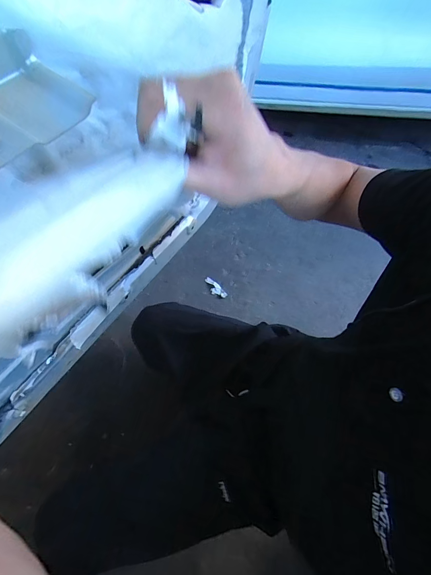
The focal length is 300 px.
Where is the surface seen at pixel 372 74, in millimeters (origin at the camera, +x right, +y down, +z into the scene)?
(741, -1006, 1396)

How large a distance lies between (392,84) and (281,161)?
5.640 ft

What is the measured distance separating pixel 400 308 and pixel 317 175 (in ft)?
0.57

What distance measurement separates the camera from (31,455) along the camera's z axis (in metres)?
0.80

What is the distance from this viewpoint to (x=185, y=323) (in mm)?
742

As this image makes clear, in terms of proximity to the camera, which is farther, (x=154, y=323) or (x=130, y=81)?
(x=154, y=323)

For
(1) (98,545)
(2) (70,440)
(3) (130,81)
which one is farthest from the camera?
(2) (70,440)

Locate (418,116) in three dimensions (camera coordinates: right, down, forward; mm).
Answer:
(1156, -973, 1686)

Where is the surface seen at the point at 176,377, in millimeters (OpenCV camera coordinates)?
(-96, 221, 727)

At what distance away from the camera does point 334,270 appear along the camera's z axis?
50.40 inches

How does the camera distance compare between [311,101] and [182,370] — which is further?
[311,101]

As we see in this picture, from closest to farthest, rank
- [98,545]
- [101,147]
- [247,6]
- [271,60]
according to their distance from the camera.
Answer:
1. [101,147]
2. [247,6]
3. [98,545]
4. [271,60]

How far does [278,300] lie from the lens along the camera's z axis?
115.6 centimetres

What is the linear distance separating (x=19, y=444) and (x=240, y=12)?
1.04 meters

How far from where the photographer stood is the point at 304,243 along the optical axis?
1.32 metres

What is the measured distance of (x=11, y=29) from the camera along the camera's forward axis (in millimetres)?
178

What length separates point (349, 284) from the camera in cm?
124.7

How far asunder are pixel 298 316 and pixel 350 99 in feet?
4.16

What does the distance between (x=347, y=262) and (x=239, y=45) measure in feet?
3.58

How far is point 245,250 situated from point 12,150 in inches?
44.74

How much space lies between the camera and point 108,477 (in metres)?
0.80

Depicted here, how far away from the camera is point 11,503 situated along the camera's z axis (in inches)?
29.29
